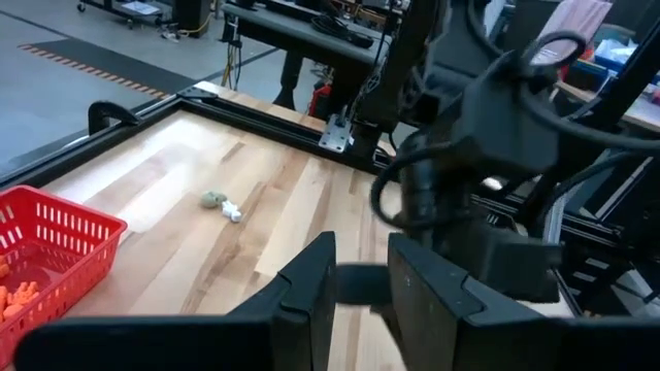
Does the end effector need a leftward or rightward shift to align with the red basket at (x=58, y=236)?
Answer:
left
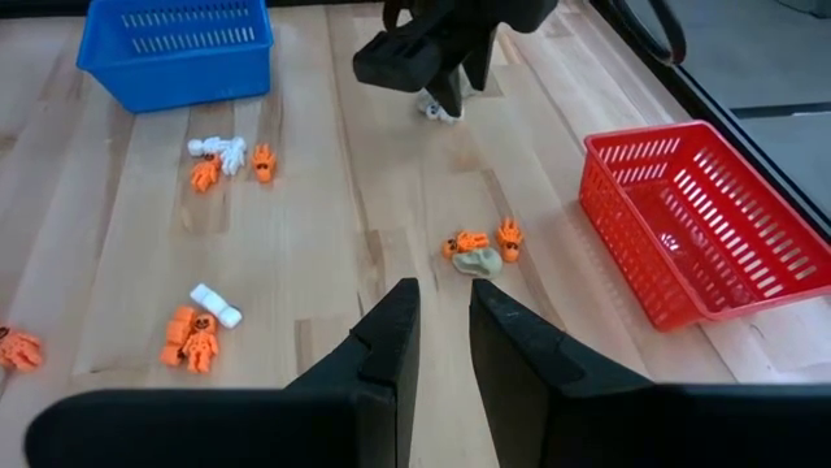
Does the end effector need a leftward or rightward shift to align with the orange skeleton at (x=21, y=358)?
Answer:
left
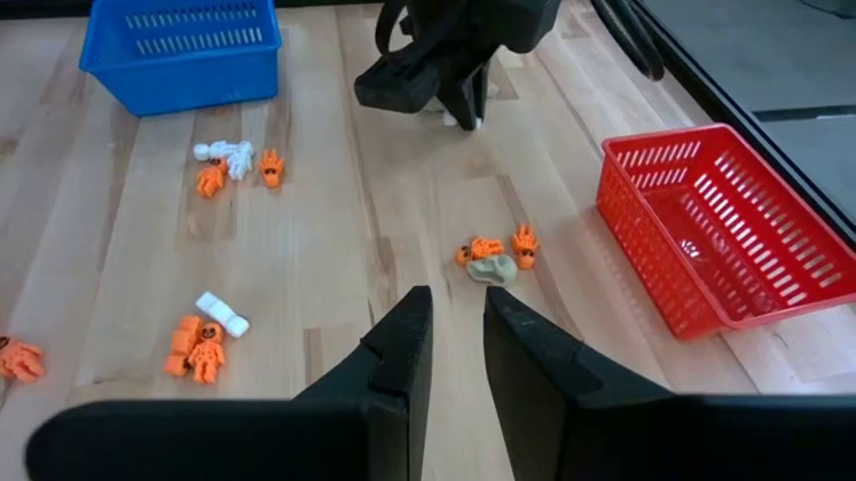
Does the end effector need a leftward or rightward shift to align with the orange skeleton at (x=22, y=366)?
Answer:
left
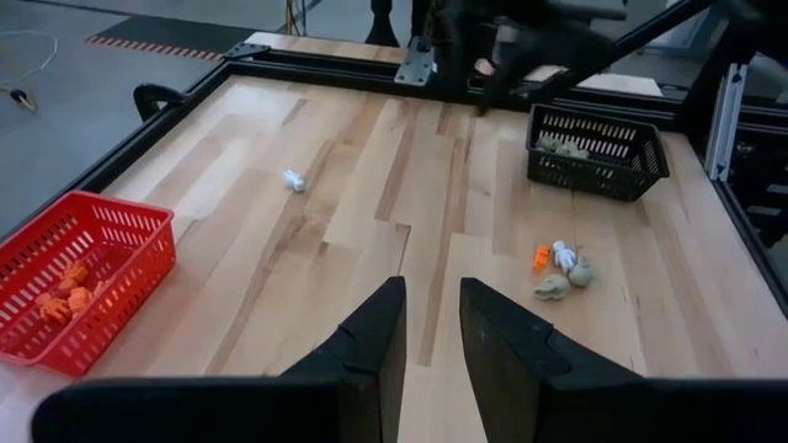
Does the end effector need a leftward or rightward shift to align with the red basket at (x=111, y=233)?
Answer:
left
